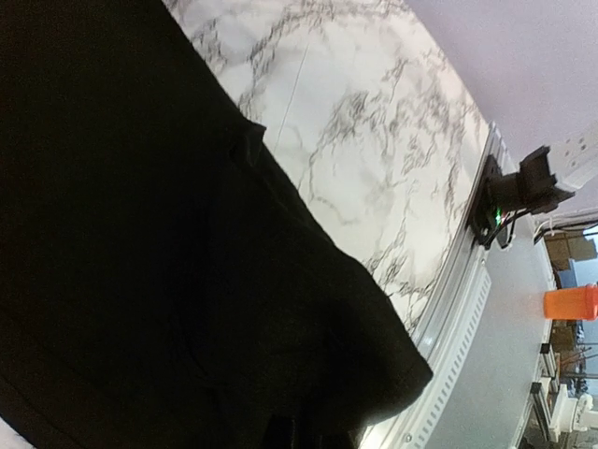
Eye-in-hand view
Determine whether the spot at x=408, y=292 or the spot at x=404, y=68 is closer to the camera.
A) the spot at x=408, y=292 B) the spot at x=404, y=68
A) the spot at x=408, y=292
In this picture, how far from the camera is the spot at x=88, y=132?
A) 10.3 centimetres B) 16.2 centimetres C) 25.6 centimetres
B) 16.2 centimetres
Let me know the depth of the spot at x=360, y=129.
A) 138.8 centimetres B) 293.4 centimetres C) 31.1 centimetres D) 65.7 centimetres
C) 31.1 centimetres
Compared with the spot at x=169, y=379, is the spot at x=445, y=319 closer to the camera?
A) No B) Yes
A) No
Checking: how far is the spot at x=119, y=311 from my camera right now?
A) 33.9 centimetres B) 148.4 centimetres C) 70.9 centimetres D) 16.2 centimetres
D) 16.2 centimetres
